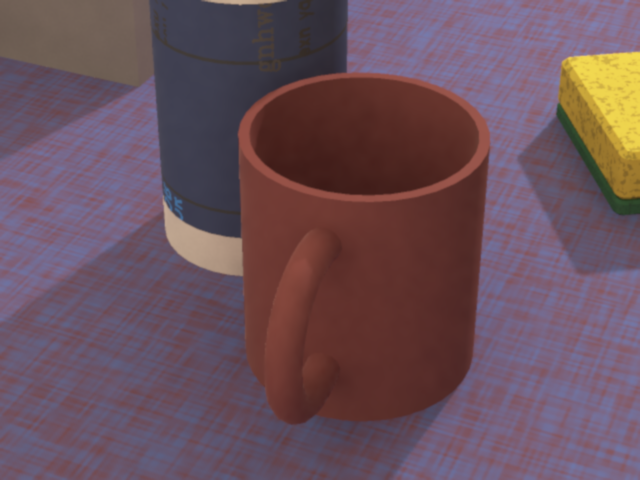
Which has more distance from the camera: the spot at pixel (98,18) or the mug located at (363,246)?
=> spot at pixel (98,18)
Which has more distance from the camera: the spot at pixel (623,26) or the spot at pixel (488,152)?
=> spot at pixel (623,26)
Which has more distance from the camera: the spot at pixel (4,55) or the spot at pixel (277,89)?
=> spot at pixel (4,55)
